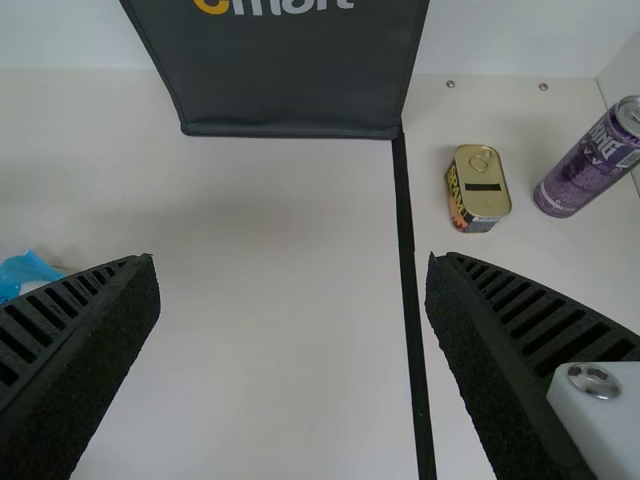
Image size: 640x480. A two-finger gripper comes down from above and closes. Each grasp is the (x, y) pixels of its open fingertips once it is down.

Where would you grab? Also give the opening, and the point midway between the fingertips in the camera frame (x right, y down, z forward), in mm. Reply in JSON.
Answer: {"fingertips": [[443, 210], [508, 220]], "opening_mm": 80, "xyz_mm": [189, -29, 478]}

